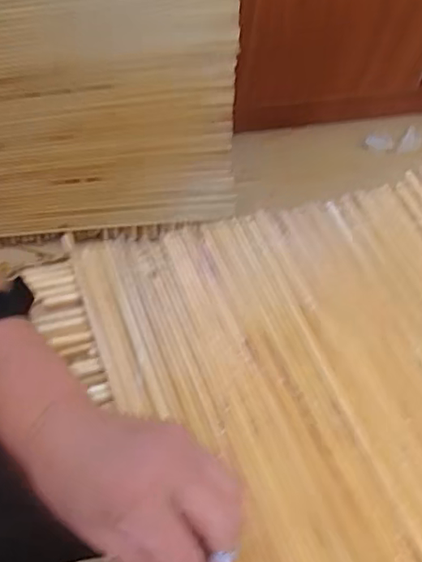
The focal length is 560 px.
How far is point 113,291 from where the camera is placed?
420 millimetres

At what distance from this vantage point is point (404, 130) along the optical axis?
3.706 feet

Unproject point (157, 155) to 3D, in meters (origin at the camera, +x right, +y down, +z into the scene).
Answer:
(-0.081, -0.186, 0.839)

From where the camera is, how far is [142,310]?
16.39 inches

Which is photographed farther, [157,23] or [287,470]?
[157,23]

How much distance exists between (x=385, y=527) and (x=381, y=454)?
47mm

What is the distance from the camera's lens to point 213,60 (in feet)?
2.501

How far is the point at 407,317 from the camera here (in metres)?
0.452

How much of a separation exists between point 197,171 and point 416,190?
0.401 m

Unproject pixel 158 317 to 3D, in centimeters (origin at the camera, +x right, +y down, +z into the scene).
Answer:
(-4.0, 2.7, 41.6)

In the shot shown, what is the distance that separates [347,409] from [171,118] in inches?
21.27

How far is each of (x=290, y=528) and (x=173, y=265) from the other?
20.5 cm

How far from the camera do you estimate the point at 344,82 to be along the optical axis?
960 mm

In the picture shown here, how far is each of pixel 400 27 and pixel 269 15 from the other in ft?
0.651

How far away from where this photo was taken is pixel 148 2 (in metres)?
0.699

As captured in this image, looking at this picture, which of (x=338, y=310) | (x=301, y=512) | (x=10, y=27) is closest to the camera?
(x=301, y=512)

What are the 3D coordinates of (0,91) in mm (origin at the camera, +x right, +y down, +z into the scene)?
(-277, -249, 725)

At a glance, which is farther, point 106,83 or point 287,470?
point 106,83

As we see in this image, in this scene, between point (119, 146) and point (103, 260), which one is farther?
point (119, 146)

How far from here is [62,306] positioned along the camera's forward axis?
41.4cm

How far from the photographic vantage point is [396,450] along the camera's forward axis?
1.264ft

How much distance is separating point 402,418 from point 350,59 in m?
0.692

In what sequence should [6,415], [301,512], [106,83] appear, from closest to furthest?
[6,415] → [301,512] → [106,83]
